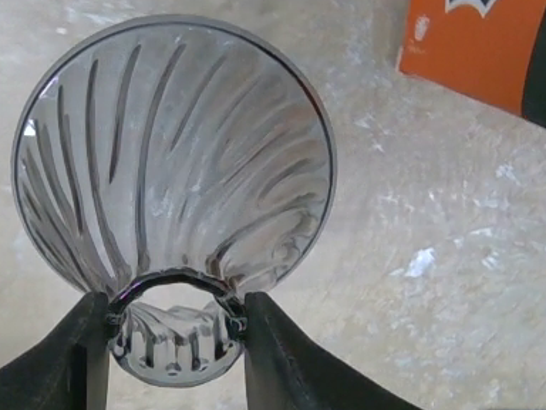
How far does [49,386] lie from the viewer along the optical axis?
8.1 centimetres

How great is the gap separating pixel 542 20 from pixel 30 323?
258 mm

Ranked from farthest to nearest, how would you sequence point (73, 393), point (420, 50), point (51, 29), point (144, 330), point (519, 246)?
point (519, 246)
point (51, 29)
point (420, 50)
point (144, 330)
point (73, 393)

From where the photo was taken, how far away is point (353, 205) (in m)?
0.280

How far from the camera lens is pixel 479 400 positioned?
1.026 feet

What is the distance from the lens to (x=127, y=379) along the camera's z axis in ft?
1.025

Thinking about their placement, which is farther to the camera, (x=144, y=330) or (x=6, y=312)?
(x=6, y=312)

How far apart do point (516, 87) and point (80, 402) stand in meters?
0.134

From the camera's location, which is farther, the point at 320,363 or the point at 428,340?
the point at 428,340

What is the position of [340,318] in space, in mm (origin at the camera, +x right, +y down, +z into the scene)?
(31, 54, 299)

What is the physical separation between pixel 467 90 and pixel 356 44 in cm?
7.3

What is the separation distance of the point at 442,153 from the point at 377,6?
66mm

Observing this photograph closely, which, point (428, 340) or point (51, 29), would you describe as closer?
point (51, 29)

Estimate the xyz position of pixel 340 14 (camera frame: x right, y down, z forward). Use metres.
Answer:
(0.025, -0.074, 0.253)

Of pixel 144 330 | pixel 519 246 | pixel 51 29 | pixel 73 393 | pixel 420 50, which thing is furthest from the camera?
pixel 519 246

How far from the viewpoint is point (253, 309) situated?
12.8cm

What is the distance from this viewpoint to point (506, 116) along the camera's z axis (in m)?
0.267

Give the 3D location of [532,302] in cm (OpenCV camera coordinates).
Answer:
(11.5, 4.4, 29.4)

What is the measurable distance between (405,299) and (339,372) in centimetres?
20.7

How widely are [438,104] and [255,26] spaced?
8.1 cm

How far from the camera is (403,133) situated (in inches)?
10.59

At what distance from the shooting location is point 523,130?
10.58 inches

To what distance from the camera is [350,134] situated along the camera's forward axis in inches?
10.59
